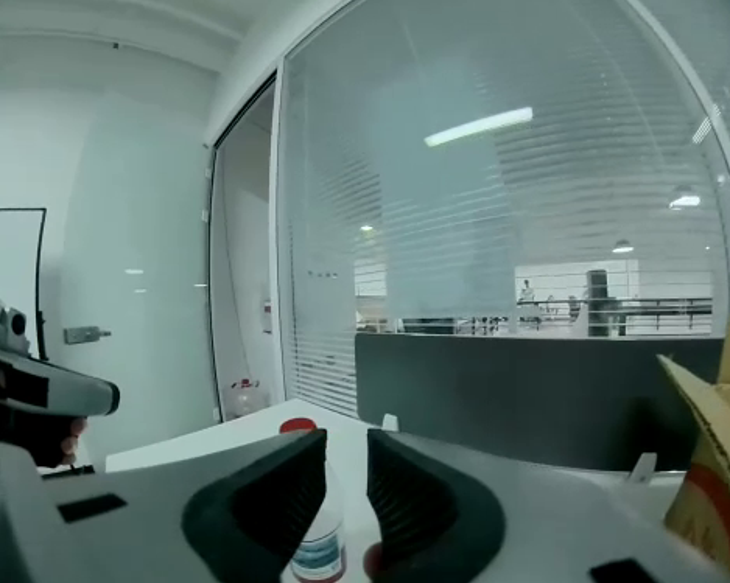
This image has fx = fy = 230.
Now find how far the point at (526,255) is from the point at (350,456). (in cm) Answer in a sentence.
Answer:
Between the point at (350,456) and the point at (526,255), the distance is 55.4 centimetres.
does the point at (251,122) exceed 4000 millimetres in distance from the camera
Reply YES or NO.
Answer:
NO
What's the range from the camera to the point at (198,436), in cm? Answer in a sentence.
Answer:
From the lens, the point at (198,436) is about 45.4 centimetres away.
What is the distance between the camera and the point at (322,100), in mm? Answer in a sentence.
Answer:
The estimated depth of the point at (322,100) from the camera is 756 millimetres.
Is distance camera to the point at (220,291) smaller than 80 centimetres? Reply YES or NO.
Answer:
NO
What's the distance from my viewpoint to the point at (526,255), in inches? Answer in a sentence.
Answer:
In camera coordinates, the point at (526,255) has a depth of 17.1 inches.
